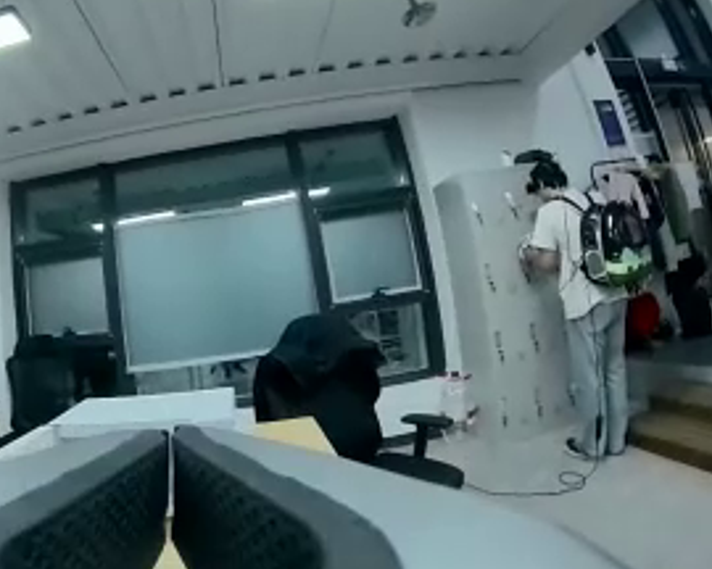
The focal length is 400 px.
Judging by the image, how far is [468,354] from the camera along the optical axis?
128.35 inches

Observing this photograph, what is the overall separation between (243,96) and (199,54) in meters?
0.633

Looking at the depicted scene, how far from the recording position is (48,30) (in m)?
1.496

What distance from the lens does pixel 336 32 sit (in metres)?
2.596

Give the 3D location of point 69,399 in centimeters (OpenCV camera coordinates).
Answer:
(-202.7, 95.4, 239.8)

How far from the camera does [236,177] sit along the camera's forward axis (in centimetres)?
337.5

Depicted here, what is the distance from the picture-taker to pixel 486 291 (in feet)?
9.748

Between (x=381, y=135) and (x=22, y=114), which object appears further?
(x=381, y=135)

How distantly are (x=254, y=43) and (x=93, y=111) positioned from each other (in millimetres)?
1490

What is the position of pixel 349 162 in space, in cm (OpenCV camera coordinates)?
(-1.9, -110.8, 366.4)

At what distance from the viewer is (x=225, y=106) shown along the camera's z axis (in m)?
2.888

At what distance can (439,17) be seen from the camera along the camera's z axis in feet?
8.982

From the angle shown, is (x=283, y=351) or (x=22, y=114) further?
(x=22, y=114)

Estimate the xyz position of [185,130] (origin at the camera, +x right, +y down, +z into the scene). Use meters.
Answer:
(-1.305, -1.271, 2.867)

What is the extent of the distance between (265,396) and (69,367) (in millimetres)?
1862

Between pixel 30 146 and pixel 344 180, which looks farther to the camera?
pixel 344 180

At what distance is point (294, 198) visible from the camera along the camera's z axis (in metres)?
3.476

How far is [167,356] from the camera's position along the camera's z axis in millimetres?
3120

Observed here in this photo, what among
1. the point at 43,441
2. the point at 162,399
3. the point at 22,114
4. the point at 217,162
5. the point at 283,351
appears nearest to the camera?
the point at 43,441

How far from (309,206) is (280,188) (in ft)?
1.053

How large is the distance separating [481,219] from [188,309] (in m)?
2.380

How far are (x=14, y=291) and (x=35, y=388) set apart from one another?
40.32 inches

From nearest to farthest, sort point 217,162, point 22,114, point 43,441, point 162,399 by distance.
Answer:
point 43,441 → point 162,399 → point 22,114 → point 217,162
